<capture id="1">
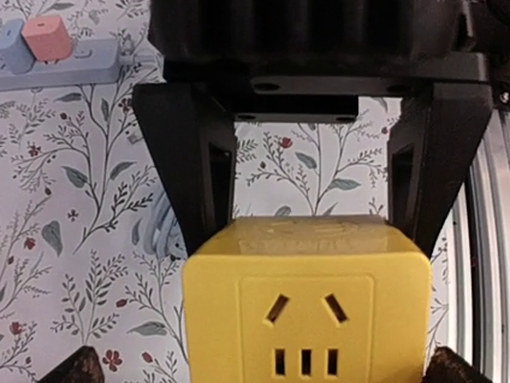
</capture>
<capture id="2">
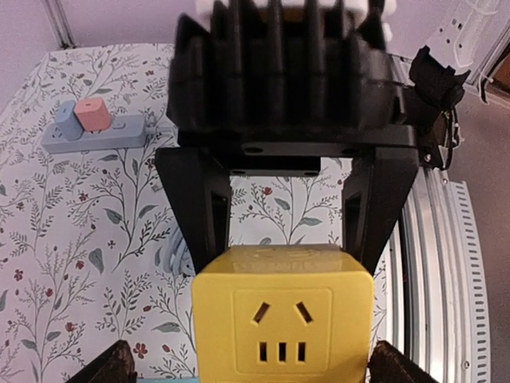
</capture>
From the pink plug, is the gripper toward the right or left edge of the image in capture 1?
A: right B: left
A
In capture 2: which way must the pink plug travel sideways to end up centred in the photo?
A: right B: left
A
